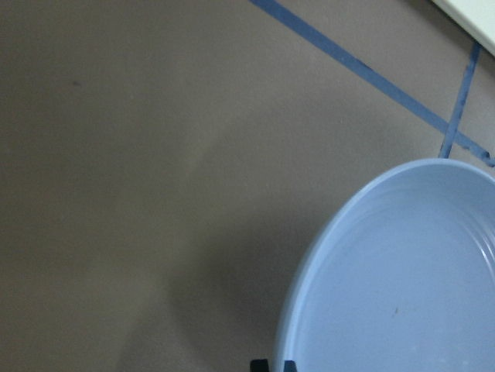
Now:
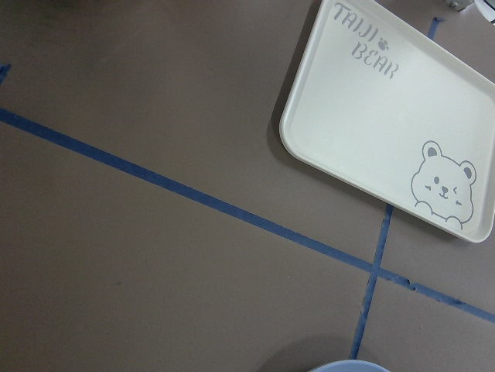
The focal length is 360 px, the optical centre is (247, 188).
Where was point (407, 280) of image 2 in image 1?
[487, 153]
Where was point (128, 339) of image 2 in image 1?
[93, 175]
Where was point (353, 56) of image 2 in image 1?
out of view
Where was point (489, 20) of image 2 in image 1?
out of view
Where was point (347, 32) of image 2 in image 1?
out of view
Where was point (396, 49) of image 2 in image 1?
out of view
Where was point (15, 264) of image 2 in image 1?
out of view
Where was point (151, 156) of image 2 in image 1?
out of view
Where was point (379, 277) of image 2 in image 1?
[455, 142]
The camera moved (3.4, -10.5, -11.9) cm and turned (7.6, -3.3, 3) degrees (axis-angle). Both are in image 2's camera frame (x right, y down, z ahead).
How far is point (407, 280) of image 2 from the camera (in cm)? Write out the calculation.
Same point in image 1: (487, 153)
Lens distortion: small
Without the rotation = (487, 153) rotated by (-7.6, 3.3, -3) degrees = (515, 187)
Disparity in x = 515 - 407 = 108 px
Pixels from centre = 515 - 247 = 268 px
Depth = (focal length * move right - pixels from centre * move ahead) / disparity = (360 * 3.4 - 268 * (-11.9)) / 108 = (1224 - (-3189.2)) / 108 = 4413.2 / 108 = 40.9 cm
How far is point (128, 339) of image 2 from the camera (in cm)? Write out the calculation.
Same point in image 1: (93, 175)
Lens distortion: small
Without the rotation = (93, 175) rotated by (-7.6, 3.3, -3) degrees = (117, 230)
Disparity in y = 230 - 339 = -109 px
Pixels from centre = 230 - 188 = 42 px
Depth = (focal length * move down - pixels from centre * move ahead) / disparity = (360 * (-10.5) - 42 * (-11.9)) / (-109) = (-3780 - (-499.8)) / (-109) = -3280.2 / (-109) = 30.1 cm
